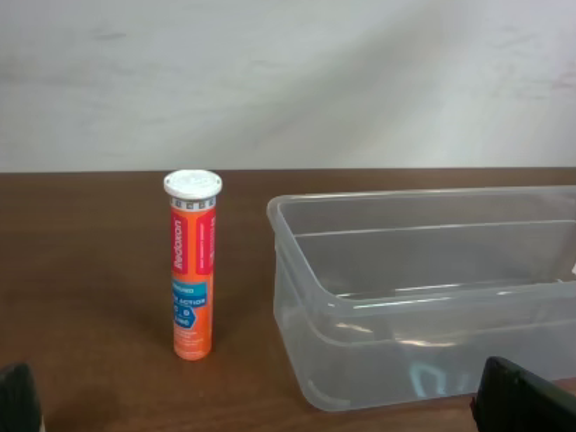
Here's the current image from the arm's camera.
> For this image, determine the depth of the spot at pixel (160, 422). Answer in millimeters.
277 mm
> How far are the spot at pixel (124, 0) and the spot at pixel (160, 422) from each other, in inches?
18.0 in
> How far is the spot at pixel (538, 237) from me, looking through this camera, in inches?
17.0 in
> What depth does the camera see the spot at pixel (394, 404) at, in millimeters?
310 mm
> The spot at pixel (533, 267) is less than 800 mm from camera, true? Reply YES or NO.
YES
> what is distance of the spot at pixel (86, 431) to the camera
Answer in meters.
0.265 m
